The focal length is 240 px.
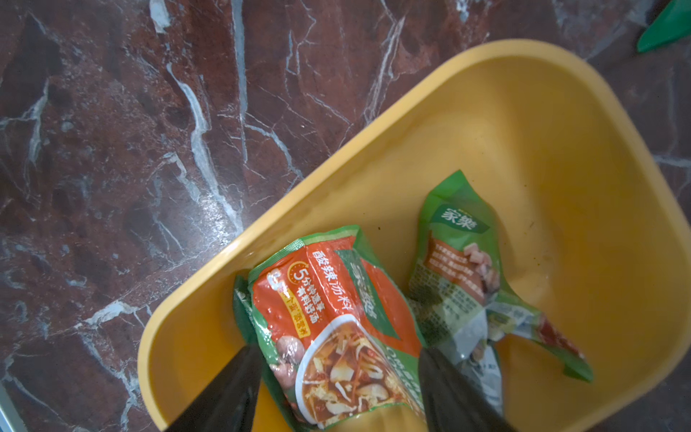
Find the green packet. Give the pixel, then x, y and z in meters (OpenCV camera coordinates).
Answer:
[456,261], at (0.063, 0.022, 0.128)

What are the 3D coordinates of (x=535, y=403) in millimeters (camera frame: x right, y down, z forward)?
(103, 90, 126)

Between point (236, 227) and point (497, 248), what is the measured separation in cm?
16.4

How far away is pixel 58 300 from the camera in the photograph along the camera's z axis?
18.5 cm

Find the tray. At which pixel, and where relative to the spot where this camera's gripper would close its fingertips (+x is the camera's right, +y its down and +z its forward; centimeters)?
[524, 123], offset (9.3, -9.5, 2.6)

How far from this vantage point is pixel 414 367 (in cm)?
11.3

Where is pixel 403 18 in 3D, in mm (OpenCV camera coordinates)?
(42, -116, 152)

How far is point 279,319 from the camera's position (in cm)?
15.6

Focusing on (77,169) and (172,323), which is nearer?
(172,323)

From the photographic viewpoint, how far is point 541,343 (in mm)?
113

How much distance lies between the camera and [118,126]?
167 millimetres

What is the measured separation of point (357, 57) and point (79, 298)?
0.26 meters

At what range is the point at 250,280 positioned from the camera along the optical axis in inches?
6.50

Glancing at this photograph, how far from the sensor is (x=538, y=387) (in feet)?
0.43

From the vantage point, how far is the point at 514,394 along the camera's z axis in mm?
134

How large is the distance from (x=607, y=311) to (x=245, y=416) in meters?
0.18

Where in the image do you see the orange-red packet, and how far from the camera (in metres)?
(336, 318), 0.158 metres

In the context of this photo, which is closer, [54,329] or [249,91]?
[249,91]

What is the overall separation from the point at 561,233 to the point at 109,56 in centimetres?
30.7

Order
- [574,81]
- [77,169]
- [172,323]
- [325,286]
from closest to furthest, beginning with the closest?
[574,81]
[172,323]
[325,286]
[77,169]
